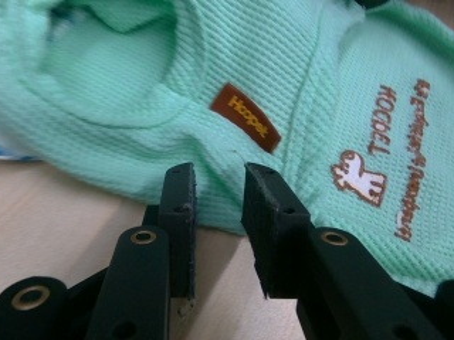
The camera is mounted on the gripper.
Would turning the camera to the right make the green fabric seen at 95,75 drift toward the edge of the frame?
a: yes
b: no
a
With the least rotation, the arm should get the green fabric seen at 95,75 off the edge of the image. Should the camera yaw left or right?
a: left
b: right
b
